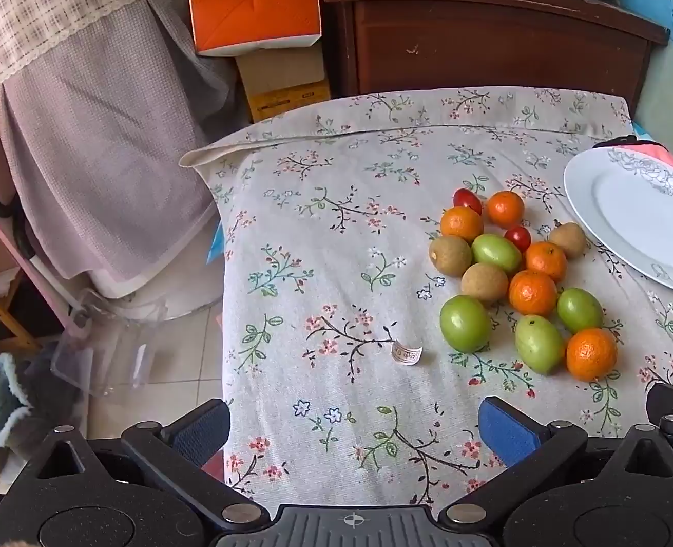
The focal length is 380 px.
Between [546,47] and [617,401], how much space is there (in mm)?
427

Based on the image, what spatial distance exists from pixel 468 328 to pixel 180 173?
0.46 metres

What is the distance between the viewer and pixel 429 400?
0.637ft

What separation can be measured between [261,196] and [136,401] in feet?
1.47

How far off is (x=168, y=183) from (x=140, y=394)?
0.35 meters

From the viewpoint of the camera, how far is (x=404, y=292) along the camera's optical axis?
24.5 cm

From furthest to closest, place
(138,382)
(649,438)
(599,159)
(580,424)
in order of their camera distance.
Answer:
(138,382), (599,159), (580,424), (649,438)

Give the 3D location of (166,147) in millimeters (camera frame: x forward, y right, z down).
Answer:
(471, -233, -177)

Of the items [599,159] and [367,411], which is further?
[599,159]

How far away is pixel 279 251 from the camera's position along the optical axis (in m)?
0.28

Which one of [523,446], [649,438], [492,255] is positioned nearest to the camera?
[649,438]

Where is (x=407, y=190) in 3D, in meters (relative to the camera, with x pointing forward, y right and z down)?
(0.319, 0.060, -0.072)

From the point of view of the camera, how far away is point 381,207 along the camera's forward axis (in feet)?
1.01

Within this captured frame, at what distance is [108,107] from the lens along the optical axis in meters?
0.40

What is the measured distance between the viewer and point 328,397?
0.665 feet

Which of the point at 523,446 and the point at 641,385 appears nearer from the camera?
the point at 523,446

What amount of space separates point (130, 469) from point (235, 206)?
0.29 meters

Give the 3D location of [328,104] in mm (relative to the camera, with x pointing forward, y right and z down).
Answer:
(402, -11, -190)

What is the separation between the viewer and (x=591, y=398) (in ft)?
0.58

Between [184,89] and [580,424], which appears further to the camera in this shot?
[184,89]

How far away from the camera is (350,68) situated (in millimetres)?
408

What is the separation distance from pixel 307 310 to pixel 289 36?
386mm

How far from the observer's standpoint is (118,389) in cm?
57.2
